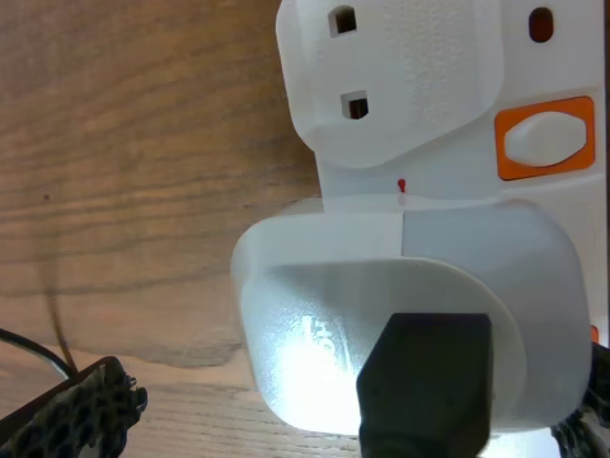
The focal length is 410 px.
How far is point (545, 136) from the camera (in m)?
0.090
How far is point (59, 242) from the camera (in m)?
0.180
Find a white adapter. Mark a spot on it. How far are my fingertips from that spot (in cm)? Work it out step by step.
Where the fingertips would meet: at (318, 378), depth ≈ 9.5 cm
White adapter: at (445, 89), depth ≈ 9.1 cm
Forward = object depth - fingertip depth = 9.1 - 9.5 = -0.4 cm
Right of the fingertips ≈ 2.8 cm
Down from the fingertips ≈ -6.5 cm
Distance = sqrt(forward^2 + right^2 + down^2) = sqrt((-0.4)^2 + 2.8^2 + (-6.5)^2) = 7.1 cm
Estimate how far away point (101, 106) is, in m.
0.154
